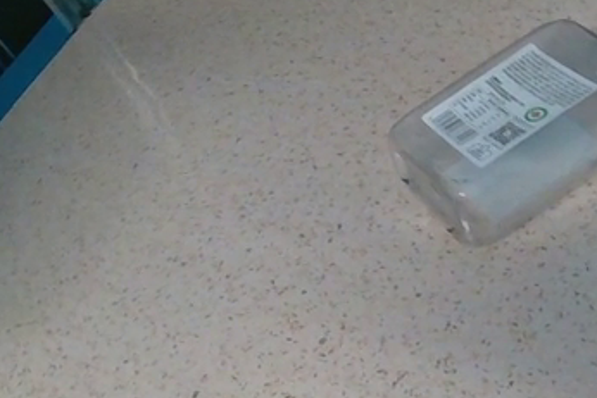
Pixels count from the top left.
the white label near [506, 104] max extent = 8.3 centimetres.
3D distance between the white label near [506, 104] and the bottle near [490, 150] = 3.9 centimetres.
